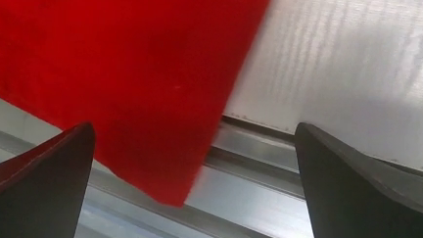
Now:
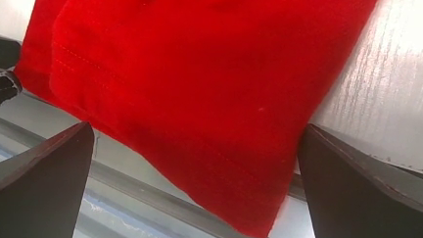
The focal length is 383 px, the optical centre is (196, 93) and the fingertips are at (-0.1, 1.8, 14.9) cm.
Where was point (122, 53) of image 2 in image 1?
[48, 35]
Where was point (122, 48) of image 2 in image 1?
[48, 30]
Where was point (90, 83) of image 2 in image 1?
[16, 65]
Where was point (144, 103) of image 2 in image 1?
[70, 83]
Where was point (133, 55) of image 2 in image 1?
[59, 36]
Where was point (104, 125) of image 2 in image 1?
[29, 106]
